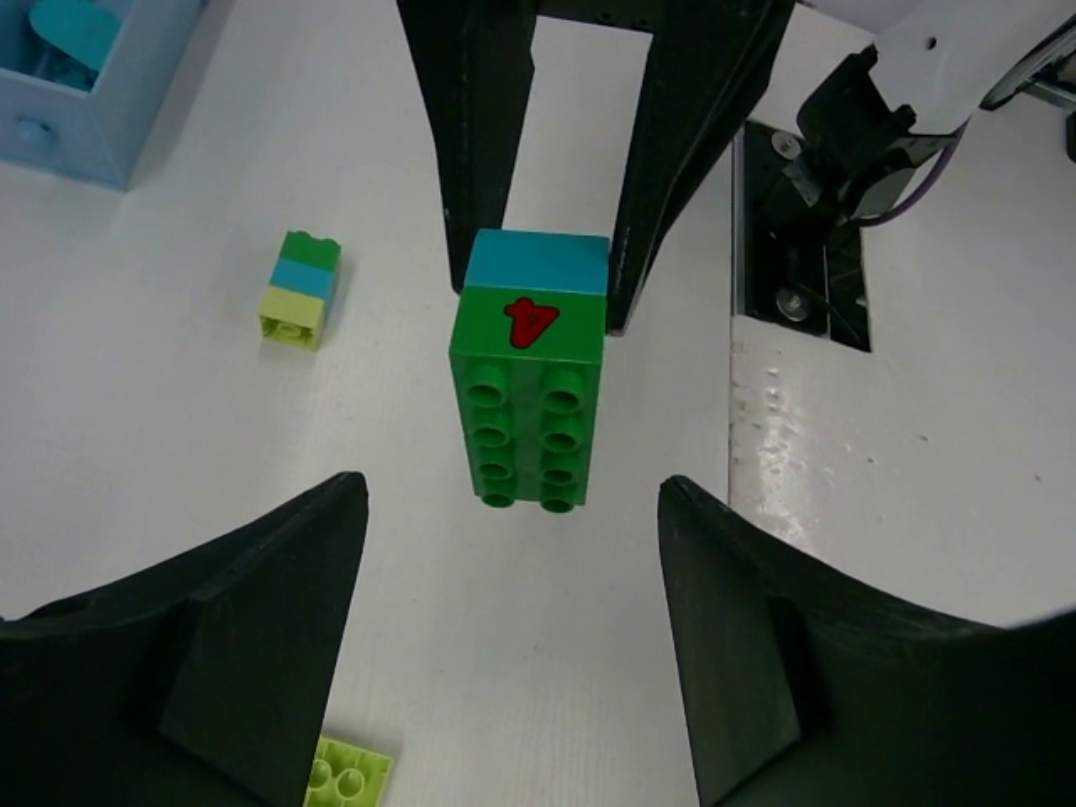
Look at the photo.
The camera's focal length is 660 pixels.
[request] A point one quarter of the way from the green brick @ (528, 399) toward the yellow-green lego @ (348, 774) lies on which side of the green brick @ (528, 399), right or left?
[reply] left
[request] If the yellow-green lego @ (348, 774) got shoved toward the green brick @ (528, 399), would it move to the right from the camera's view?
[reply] yes
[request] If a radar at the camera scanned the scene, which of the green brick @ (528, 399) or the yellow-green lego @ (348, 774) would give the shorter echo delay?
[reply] the green brick
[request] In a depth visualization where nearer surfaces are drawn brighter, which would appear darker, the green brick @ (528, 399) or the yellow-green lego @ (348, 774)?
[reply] the yellow-green lego
